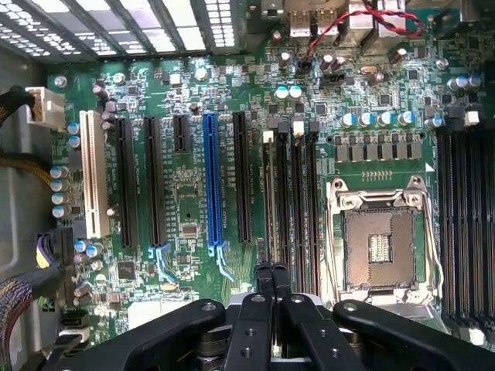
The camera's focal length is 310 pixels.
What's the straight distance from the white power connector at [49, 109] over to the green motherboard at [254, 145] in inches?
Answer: 5.3 inches
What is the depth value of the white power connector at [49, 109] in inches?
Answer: 7.6 inches
